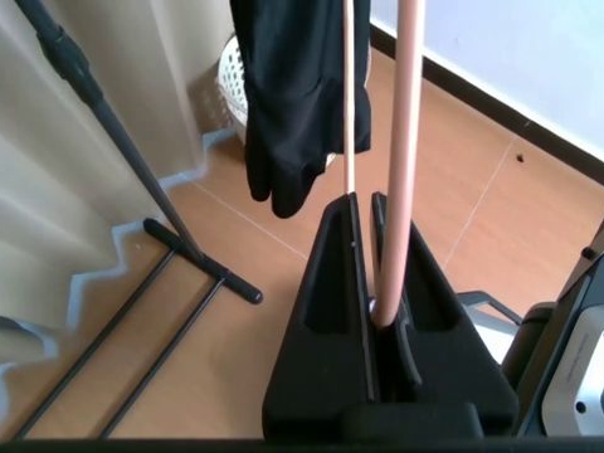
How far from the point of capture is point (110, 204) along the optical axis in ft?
3.54

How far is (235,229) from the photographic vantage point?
1.26 meters

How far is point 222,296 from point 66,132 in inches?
22.89

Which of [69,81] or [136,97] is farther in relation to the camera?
[136,97]

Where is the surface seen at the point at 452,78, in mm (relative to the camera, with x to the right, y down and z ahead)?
(533, -523, 1407)

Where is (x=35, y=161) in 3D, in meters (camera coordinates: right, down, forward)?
(-0.488, -0.120, 0.790)

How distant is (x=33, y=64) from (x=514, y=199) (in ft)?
4.29

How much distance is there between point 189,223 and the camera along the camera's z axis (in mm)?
1268

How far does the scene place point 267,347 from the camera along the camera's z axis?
112.3 centimetres

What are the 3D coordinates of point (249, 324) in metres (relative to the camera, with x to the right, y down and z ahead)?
(-0.141, 0.270, 1.149)

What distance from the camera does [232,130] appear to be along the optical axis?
1.37 meters

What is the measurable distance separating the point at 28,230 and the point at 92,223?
0.23m

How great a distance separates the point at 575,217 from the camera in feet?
4.24

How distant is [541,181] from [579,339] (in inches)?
47.86

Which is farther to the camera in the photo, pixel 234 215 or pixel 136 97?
pixel 234 215

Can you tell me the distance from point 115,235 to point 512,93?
133.5 cm

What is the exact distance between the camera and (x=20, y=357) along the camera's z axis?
101.6 cm

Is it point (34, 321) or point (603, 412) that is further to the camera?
point (34, 321)

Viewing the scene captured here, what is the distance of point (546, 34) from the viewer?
1098 mm

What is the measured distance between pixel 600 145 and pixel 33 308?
5.470 ft

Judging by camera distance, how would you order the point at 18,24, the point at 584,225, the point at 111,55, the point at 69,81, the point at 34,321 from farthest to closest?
1. the point at 584,225
2. the point at 34,321
3. the point at 111,55
4. the point at 18,24
5. the point at 69,81

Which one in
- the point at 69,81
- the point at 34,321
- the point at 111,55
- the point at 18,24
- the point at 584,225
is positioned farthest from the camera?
the point at 584,225

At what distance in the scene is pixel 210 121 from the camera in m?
1.19
